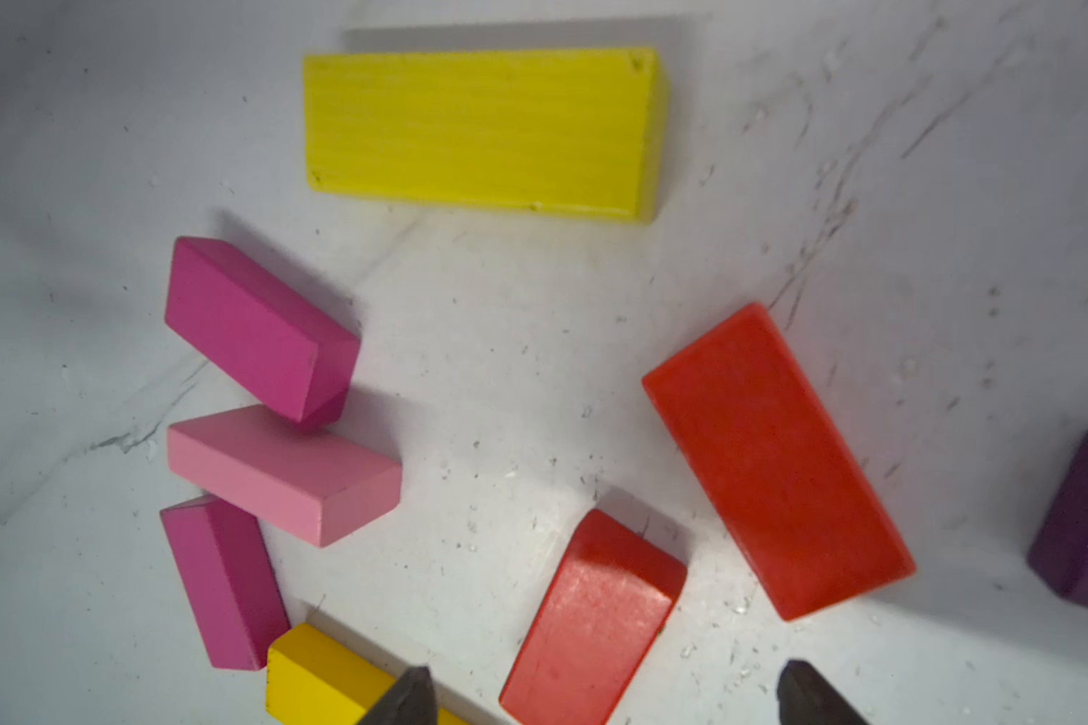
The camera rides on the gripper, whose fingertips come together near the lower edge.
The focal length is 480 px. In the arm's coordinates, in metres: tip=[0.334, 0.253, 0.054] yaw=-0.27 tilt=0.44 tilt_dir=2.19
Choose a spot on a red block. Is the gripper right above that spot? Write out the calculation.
Red block: at (594, 635)
Where the gripper would land: (637, 625)
Offset right in the image ≈ -0.012 m
Offset up in the image ≈ -0.004 m
Image right, in the arm's axes = (cos(yaw), sin(yaw)) = (cos(-0.27), sin(-0.27)) = (0.964, -0.267)
Image up, in the arm's axes = (-sin(yaw), cos(yaw)) = (0.267, 0.964)
Move = offset right × image right + offset up × image up = -0.012 × (0.964, -0.267) + (-0.004) × (0.267, 0.964) = (-0.013, -0.001) m
Goal = tip + move = (0.334, 0.253) + (-0.013, -0.001) = (0.321, 0.252) m
Length of the move = √((-0.013)² + (-0.001)²) = 0.013 m
Lined up (within 0.02 m)? 0.013 < 0.02, so yes
